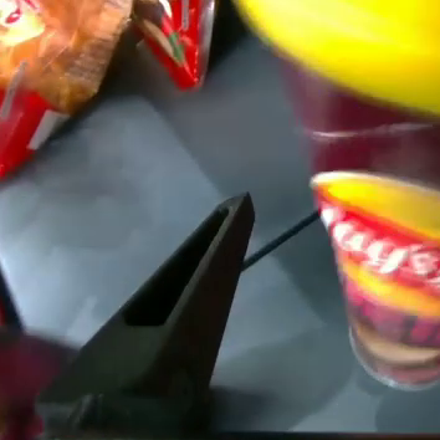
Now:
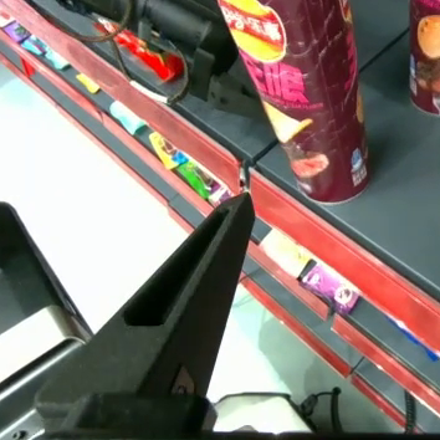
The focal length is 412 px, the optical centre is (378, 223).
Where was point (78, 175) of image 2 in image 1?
hidden
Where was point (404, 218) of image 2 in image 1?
out of view
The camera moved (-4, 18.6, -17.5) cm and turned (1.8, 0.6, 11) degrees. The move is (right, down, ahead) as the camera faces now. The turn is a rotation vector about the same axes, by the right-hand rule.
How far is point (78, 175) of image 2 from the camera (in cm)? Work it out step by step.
Same point in image 1: hidden, so can't triangulate
Estimated depth ≈ 158.6 cm
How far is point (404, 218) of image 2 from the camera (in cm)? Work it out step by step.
Same point in image 1: out of view, so can't triangulate
Estimated depth ≈ 33.3 cm
